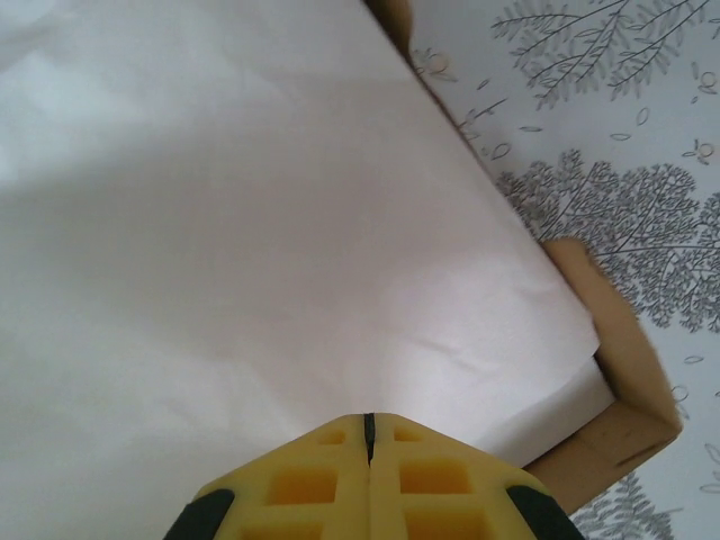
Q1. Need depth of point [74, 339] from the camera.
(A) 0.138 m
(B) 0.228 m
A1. (A)

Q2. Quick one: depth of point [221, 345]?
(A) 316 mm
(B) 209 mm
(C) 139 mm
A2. (C)

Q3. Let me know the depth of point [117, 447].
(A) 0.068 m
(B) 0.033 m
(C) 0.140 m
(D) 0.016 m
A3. (C)

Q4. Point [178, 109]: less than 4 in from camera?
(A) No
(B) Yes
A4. (A)

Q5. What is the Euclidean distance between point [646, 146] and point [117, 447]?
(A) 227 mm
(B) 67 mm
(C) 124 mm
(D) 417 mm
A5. (A)

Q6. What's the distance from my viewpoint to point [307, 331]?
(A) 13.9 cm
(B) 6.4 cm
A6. (A)

